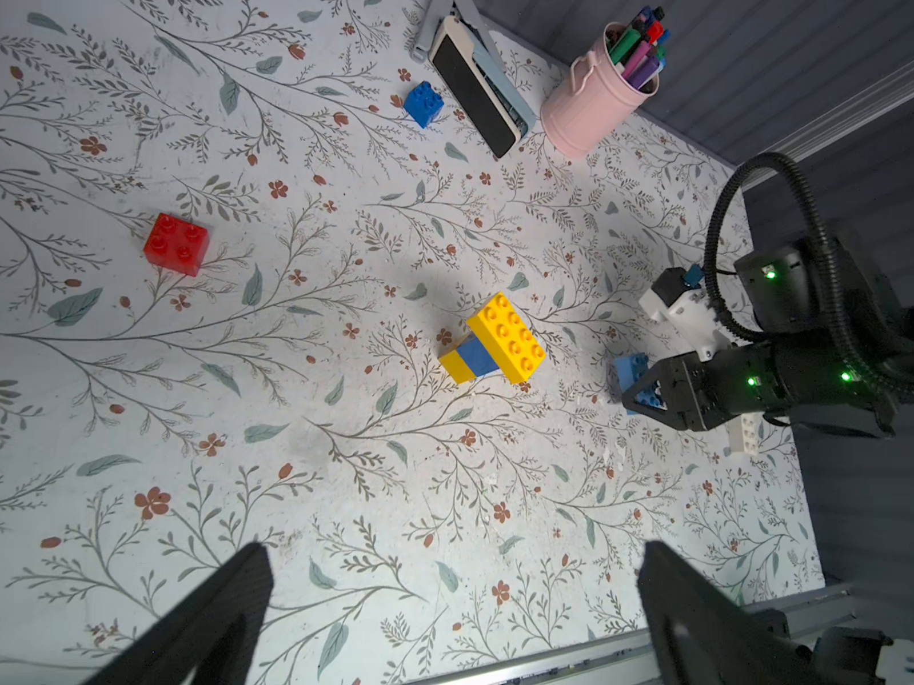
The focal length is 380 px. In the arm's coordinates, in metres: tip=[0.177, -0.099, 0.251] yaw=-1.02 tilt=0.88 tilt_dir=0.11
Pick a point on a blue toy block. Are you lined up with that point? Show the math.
Blue toy block: at (424, 103)
Spot straight below the gripper: (311, 499)
Error right in the image ≈ 0.078 m
Error up in the image ≈ 0.379 m
Image right, in the arm's axes = (cos(yaw), sin(yaw)) = (cos(-1.02), sin(-1.02)) = (0.523, -0.852)
Image up, in the arm's axes = (-sin(yaw), cos(yaw)) = (0.852, 0.523)
Move = error right × image right + error up × image up = 0.078 × (0.523, -0.852) + 0.379 × (0.852, 0.523) = (0.364, 0.132) m
Target = tip + move = (0.177, -0.099) + (0.364, 0.132) = (0.541, 0.033) m
Length of the move = √(0.364² + 0.132²) = 0.387 m
Lined up (within 0.02 m)? 0.387 ≥ 0.02, so no
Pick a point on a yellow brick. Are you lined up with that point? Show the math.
Yellow brick: at (504, 334)
Spot straight below the gripper: (311, 499)
Error right in the image ≈ 0.118 m
Error up in the image ≈ 0.114 m
Image right, in the arm's axes = (cos(yaw), sin(yaw)) = (cos(-1.02), sin(-1.02)) = (0.523, -0.852)
Image up, in the arm's axes = (-sin(yaw), cos(yaw)) = (0.852, 0.523)
Move = error right × image right + error up × image up = 0.118 × (0.523, -0.852) + 0.114 × (0.852, 0.523) = (0.159, -0.041) m
Target = tip + move = (0.177, -0.099) + (0.159, -0.041) = (0.336, -0.140) m
Length of the move = √(0.159² + (-0.041)²) = 0.164 m
Lined up (within 0.02 m)? 0.164 ≥ 0.02, so no
